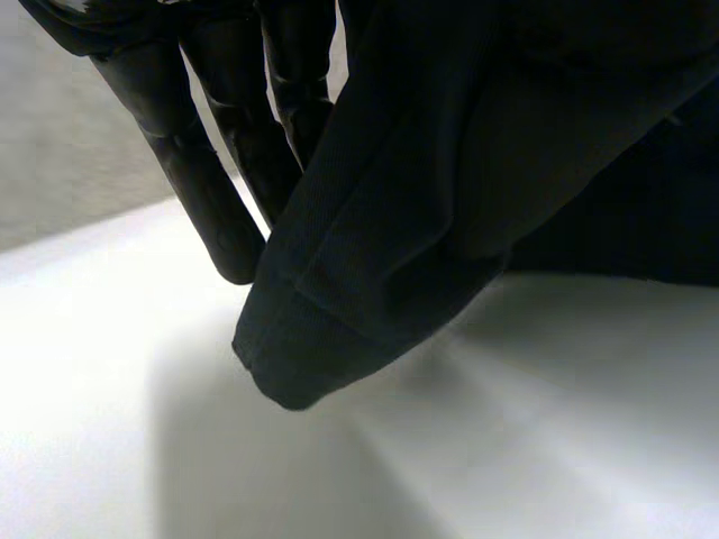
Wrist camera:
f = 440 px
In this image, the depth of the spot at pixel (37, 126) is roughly 47.6cm.
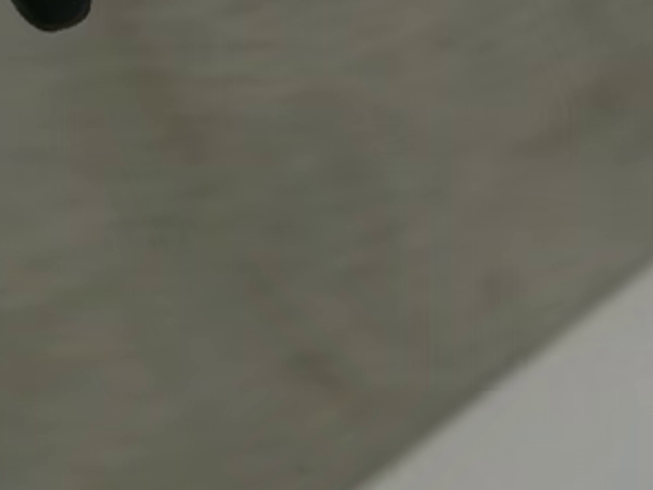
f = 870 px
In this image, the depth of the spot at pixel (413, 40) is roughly 73.7cm.
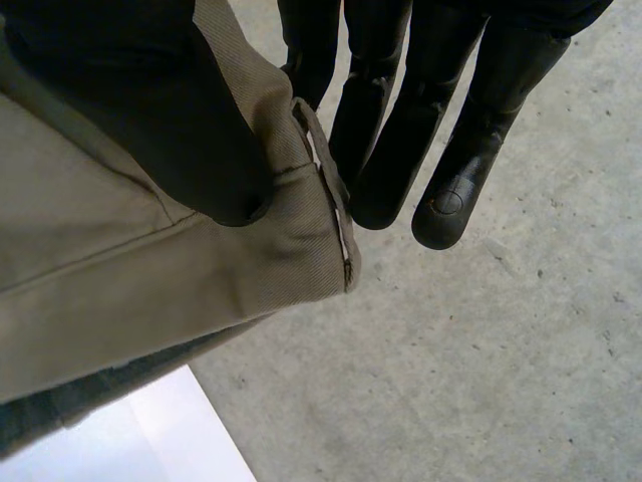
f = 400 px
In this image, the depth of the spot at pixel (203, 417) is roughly 68.8cm.
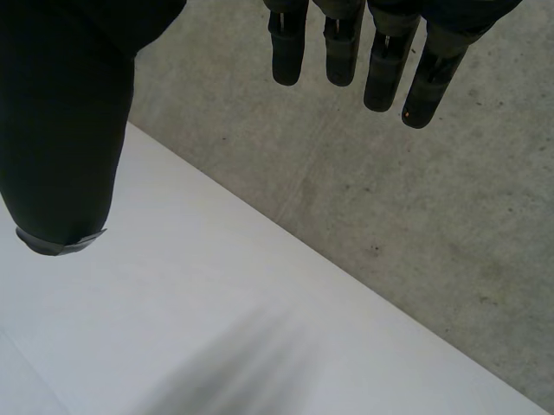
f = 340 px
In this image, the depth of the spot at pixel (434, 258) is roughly 62.7cm.
